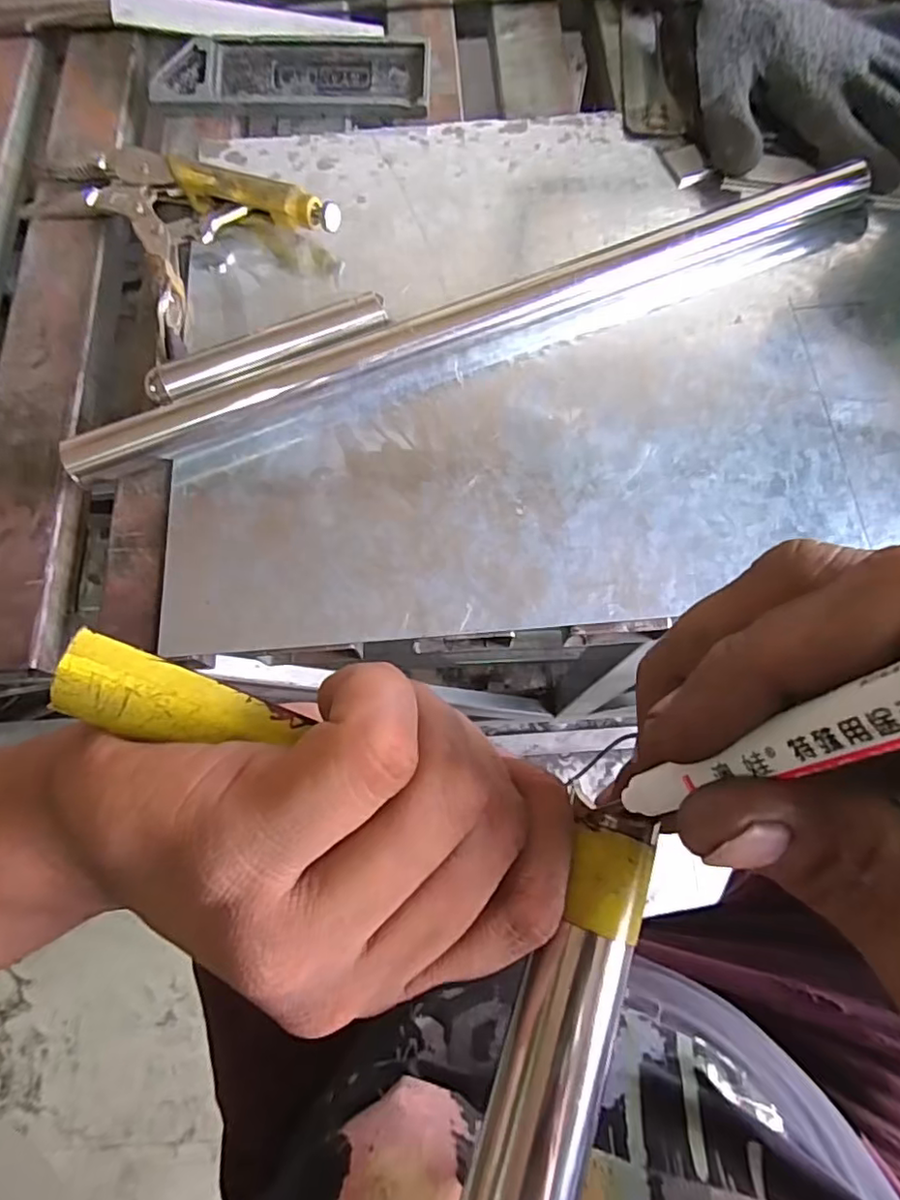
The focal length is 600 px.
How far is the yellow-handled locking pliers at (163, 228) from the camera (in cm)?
35.5
